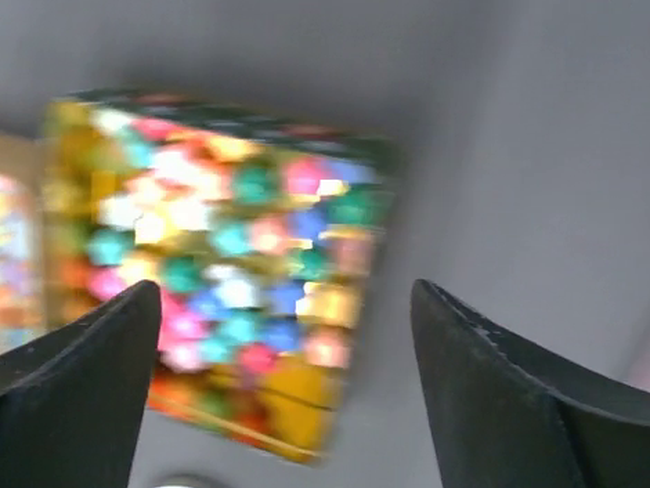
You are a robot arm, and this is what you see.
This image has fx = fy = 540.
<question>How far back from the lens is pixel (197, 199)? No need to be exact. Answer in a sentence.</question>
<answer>The camera is 29 cm from pixel (197, 199).</answer>
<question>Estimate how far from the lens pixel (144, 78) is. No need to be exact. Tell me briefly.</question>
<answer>Close to 29 cm.</answer>
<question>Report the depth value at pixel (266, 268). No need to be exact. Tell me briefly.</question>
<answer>Approximately 30 cm.</answer>
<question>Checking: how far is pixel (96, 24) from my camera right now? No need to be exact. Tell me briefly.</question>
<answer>Roughly 29 cm from the viewpoint.</answer>
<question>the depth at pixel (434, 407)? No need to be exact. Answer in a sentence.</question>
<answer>The camera is 13 cm from pixel (434, 407).</answer>
